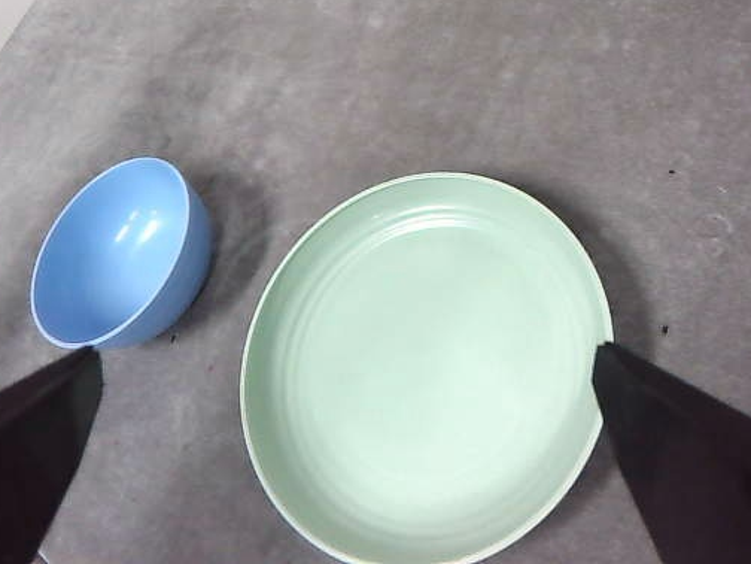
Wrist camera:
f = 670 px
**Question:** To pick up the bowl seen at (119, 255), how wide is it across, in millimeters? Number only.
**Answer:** 132

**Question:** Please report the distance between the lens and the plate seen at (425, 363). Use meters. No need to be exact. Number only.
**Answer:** 0.35

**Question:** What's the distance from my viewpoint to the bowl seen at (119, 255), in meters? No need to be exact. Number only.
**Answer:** 0.50

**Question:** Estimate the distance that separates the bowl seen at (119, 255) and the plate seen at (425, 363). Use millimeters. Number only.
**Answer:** 264

